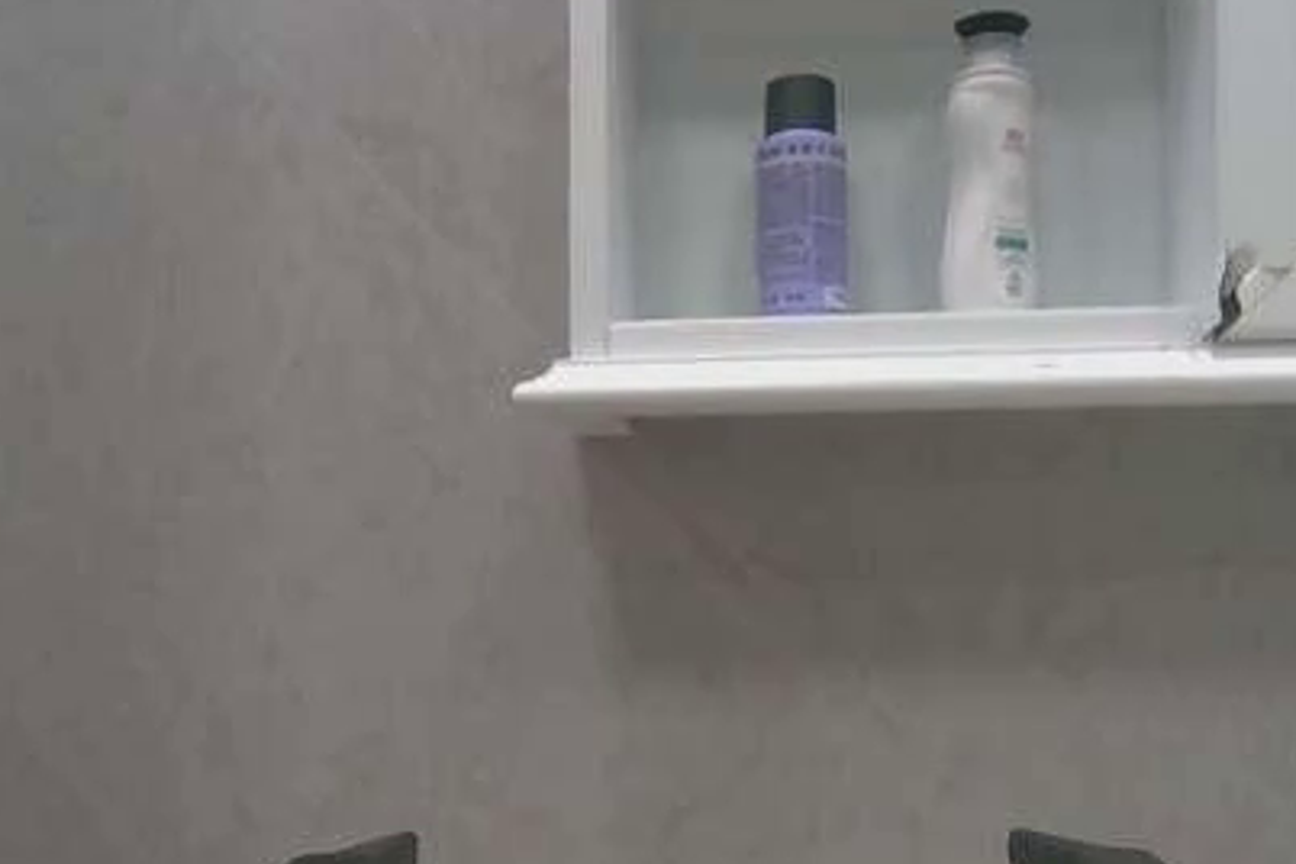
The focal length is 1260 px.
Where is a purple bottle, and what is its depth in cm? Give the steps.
Location: (807, 240)
Endpoints: (760, 196), (847, 194)
Span in pixels = sqrt((847 - 760)^2 + (196 - 194)^2) = 87 px
Physical span: about 4.1 cm
Depth = focal length * physical span / span in pixels = 1260 * 4.1 / 87 = 59.4 cm
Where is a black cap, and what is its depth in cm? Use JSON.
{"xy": [797, 98], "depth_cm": 59.1}
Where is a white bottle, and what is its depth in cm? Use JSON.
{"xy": [991, 256], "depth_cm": 57.9}
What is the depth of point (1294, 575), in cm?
61.4
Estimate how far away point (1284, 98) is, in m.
0.507
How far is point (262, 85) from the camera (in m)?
0.697
